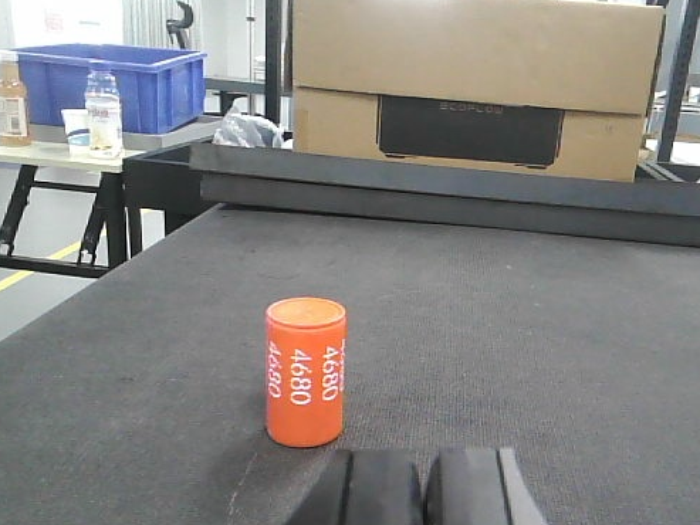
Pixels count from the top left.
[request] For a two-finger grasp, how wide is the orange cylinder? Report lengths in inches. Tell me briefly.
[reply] Width-wise, the orange cylinder comes in at 1.7 in.
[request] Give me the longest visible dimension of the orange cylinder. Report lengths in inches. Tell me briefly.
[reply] Tip to tip, the orange cylinder measures about 3.4 in.
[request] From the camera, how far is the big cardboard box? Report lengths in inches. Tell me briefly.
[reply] The big cardboard box is at a depth of 34.8 in.
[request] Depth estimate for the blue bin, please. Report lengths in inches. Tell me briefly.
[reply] Relative to the camera, the blue bin sits at a depth of 58.1 in.
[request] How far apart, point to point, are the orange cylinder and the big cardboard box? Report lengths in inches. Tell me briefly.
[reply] Between the orange cylinder and the big cardboard box, the distance is 23.7 in.
